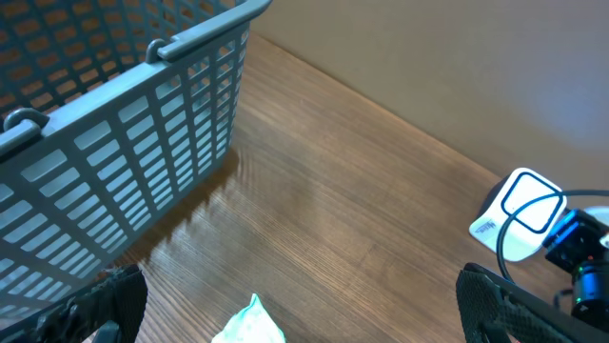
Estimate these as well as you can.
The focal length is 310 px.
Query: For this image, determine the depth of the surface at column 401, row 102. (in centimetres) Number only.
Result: 62.4
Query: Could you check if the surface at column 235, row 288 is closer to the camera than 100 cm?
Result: yep
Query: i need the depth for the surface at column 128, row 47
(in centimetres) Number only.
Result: 48.1
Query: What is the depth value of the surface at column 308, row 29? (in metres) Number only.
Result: 0.637
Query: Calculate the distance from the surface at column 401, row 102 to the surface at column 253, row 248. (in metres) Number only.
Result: 0.410
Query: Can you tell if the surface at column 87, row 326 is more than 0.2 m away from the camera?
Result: nope
